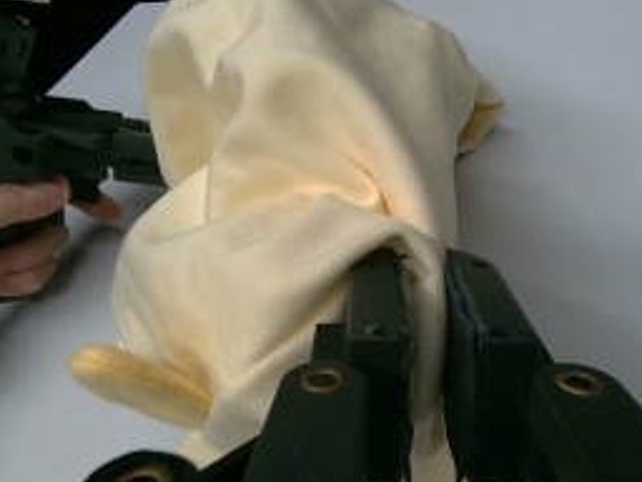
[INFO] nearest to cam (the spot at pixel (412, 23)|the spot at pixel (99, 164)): the spot at pixel (412, 23)
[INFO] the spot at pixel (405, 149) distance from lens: 0.12 m
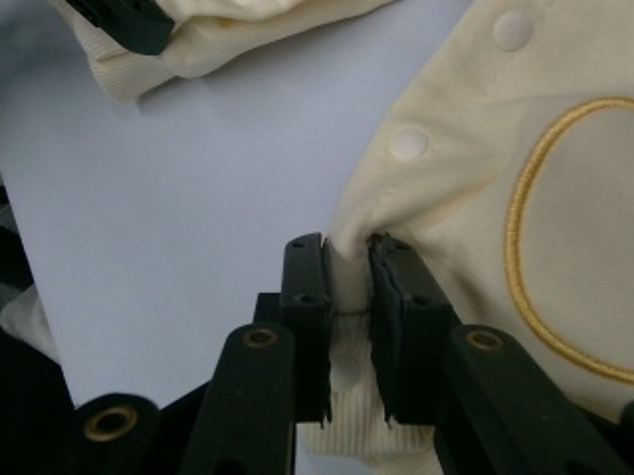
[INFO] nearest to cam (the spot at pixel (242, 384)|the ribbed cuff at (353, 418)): the spot at pixel (242, 384)
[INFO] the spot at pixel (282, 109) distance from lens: 0.16 m
